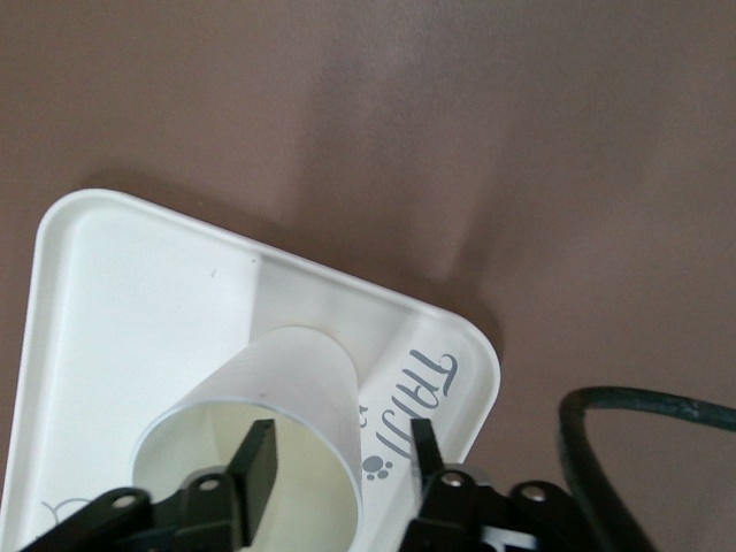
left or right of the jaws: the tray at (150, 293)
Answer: I'd say left.
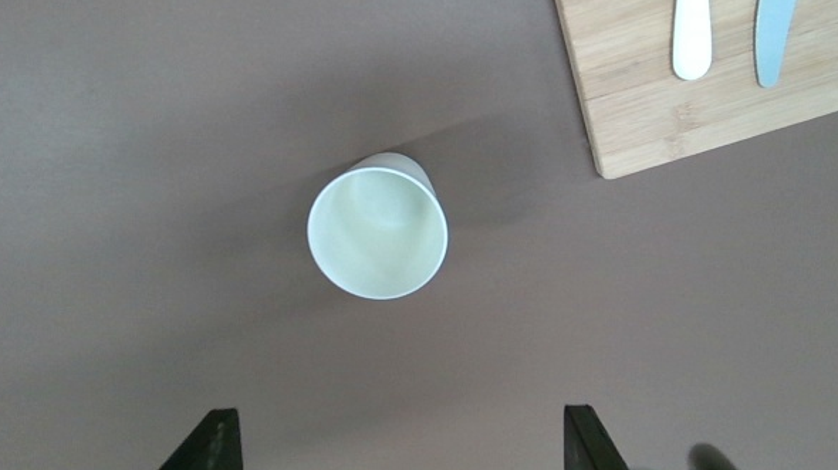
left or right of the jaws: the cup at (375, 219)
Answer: I'd say left.
